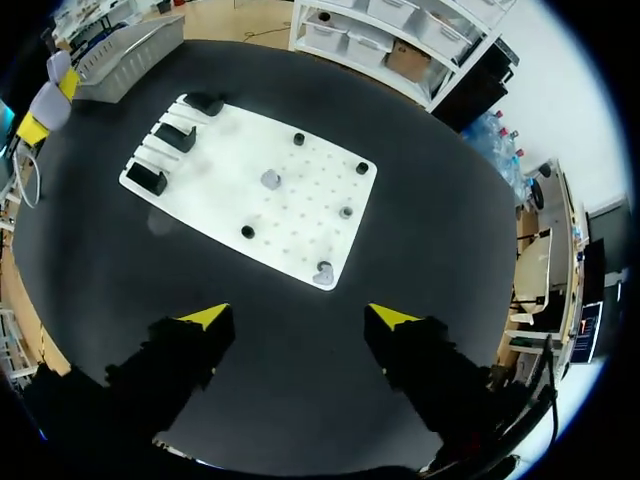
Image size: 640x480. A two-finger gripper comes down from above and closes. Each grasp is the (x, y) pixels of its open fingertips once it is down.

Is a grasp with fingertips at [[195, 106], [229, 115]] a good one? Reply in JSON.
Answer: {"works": false, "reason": "finger_hits_object"}

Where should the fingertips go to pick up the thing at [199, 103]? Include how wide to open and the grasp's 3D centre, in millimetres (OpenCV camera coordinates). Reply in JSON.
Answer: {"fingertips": [[184, 125], [217, 91]], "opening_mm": 70, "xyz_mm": [-138, -165, 214]}

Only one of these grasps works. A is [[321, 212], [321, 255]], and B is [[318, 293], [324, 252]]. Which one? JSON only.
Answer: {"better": "B", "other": "misses"}

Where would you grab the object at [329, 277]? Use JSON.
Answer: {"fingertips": [[319, 251], [321, 295]]}

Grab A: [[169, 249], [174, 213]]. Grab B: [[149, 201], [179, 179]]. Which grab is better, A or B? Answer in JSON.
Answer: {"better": "B", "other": "misses"}

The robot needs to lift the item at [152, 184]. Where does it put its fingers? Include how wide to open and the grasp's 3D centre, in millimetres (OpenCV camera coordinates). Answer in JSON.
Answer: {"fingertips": [[160, 205], [169, 174]], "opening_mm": 37, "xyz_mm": [-153, -47, 187]}

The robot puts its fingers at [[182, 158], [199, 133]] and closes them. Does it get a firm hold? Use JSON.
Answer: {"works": true}

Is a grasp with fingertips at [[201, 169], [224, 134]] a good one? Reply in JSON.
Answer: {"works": false, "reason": "misses"}

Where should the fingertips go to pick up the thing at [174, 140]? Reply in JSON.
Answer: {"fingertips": [[168, 156], [188, 128]]}

